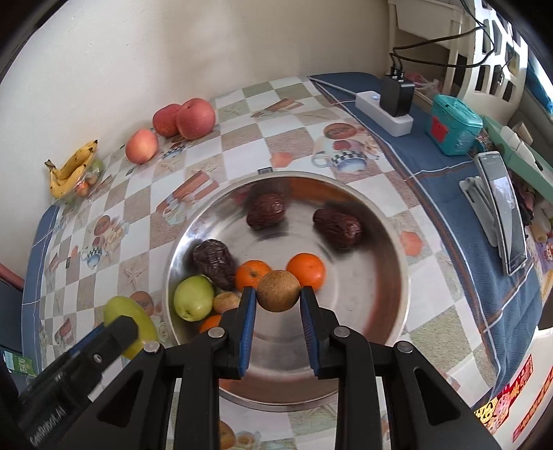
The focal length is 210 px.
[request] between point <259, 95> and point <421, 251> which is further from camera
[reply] It would be point <259, 95>.
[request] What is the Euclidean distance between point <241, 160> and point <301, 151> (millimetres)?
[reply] Estimated: 84mm.
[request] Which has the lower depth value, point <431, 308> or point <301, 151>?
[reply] Going with point <431, 308>.
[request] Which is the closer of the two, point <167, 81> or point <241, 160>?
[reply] It's point <241, 160>.
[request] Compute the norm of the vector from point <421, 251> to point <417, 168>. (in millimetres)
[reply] Estimated: 117mm.
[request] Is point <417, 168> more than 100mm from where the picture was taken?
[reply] Yes
